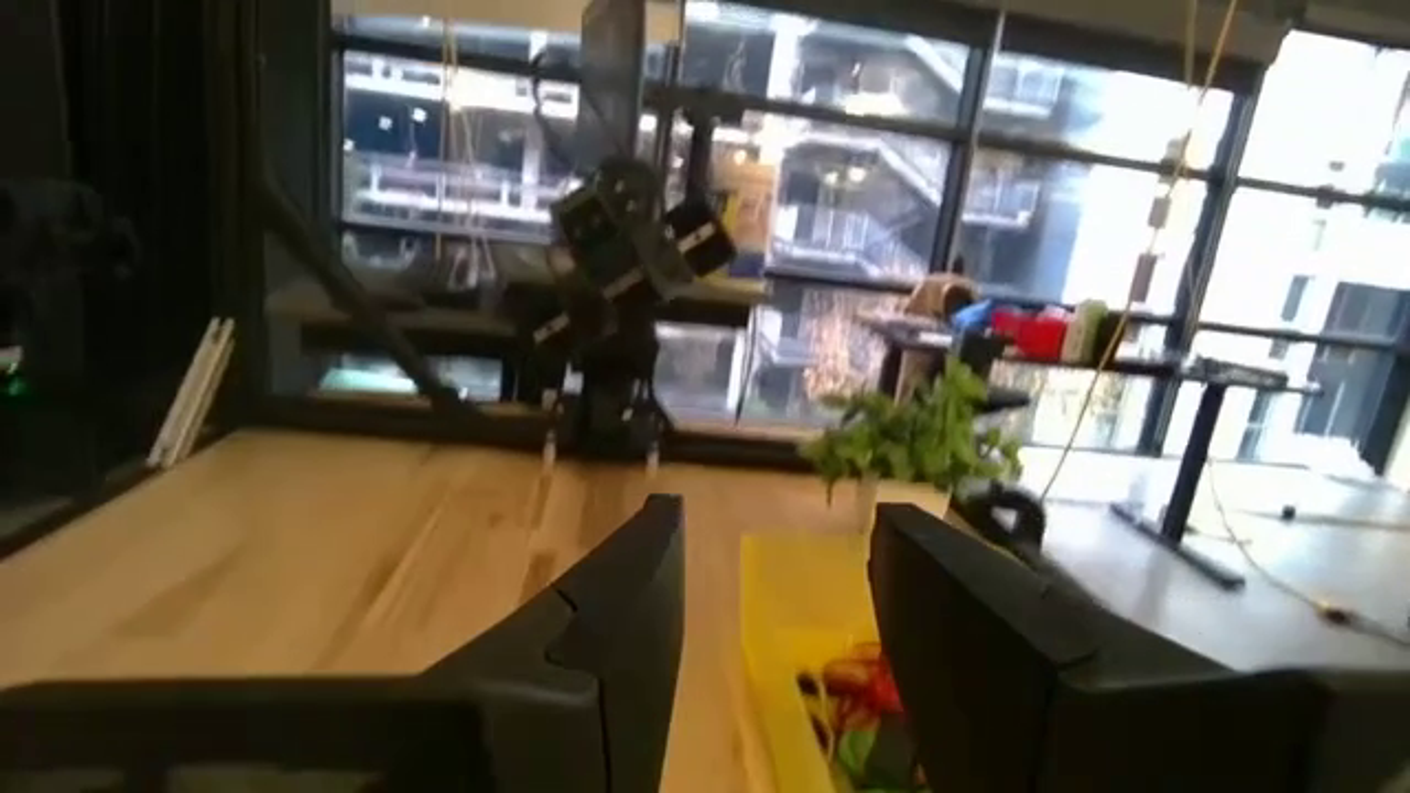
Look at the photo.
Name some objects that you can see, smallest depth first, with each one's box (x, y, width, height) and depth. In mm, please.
green object: [835, 729, 42, 55], 355 mm
red object: [822, 643, 81, 88], 396 mm
yellow plastic bin: [740, 535, 137, 258], 468 mm
green potted plant: [802, 357, 220, 174], 568 mm
red object: [991, 311, 78, 48], 2492 mm
black standing desk: [857, 317, 463, 271], 3183 mm

